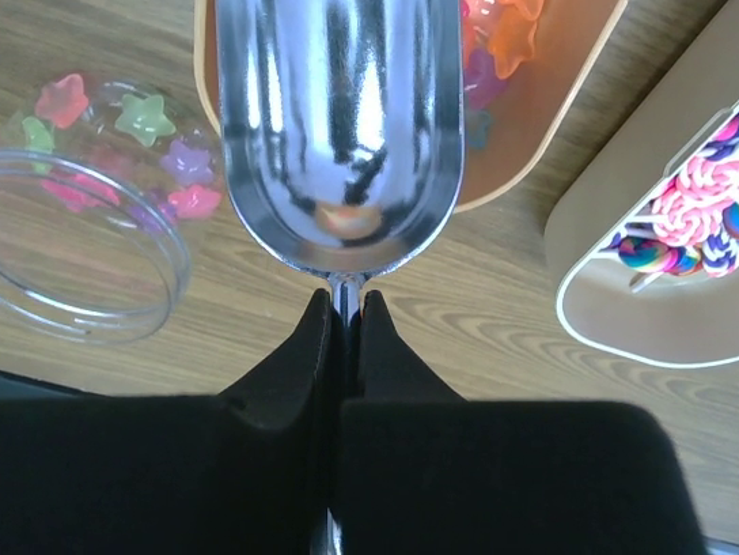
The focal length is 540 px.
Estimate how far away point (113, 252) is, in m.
0.265
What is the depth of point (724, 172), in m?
0.182
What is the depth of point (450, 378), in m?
0.327
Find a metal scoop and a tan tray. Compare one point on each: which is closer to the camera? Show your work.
Metal scoop: pixel (338, 25), depth ~ 9.6 cm
Tan tray: pixel (694, 320), depth ~ 23.8 cm
Comparison: 9.6 < 23.8
Closer: metal scoop
